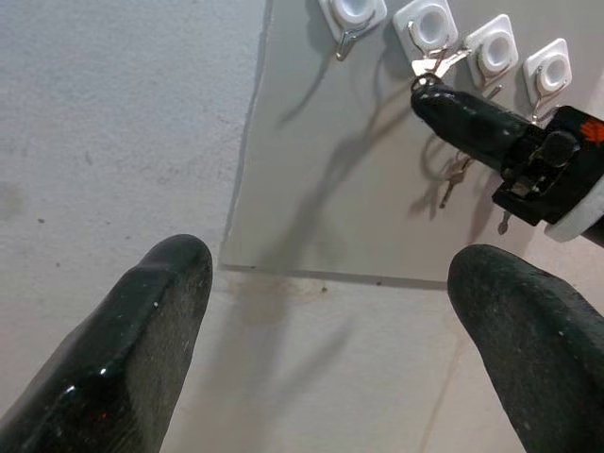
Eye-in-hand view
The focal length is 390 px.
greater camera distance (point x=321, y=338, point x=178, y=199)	Point x=321, y=338
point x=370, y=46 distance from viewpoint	267 millimeters
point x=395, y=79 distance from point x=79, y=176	231 millimeters
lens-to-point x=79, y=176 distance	248 millimeters
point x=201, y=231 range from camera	284 millimeters
